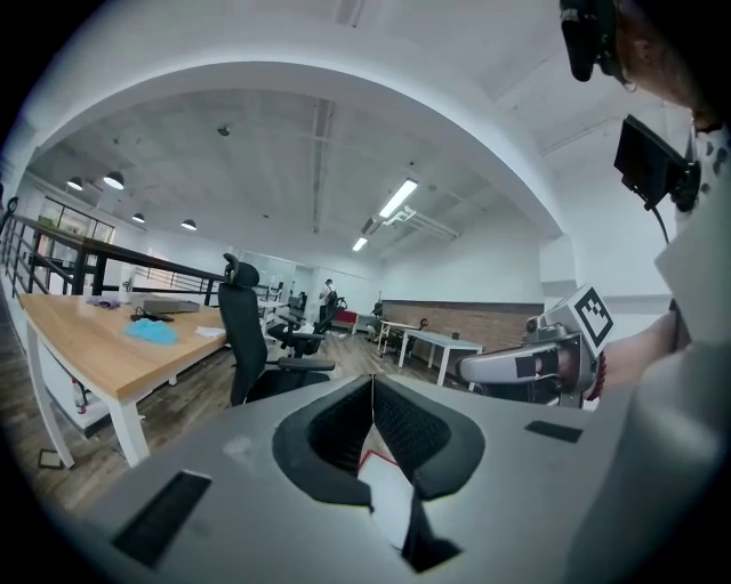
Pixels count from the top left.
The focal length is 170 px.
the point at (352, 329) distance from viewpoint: 5.9 metres
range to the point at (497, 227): 2.4 metres
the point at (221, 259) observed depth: 4.8 metres
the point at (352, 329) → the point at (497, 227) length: 5.0 metres
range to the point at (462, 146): 0.9 metres
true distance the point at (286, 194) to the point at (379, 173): 2.6 metres
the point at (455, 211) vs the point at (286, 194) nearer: The point at (455, 211)
